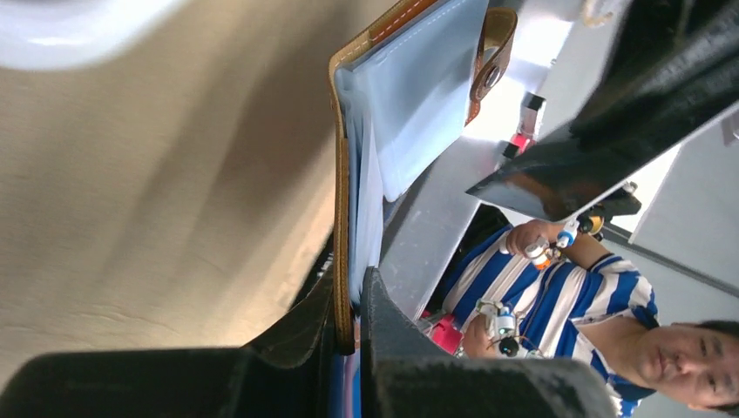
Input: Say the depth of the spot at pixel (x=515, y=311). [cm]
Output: Maybe 103.6 cm.
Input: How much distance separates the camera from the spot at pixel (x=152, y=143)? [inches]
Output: Roughly 4.7 in.
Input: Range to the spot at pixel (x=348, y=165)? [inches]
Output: I'd say 4.4 in.
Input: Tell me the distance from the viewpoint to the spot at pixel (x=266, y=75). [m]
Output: Around 0.148 m.
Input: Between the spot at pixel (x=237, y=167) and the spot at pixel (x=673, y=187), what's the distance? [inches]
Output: About 116.8 in.
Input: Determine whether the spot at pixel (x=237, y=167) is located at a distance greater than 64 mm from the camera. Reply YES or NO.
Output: YES
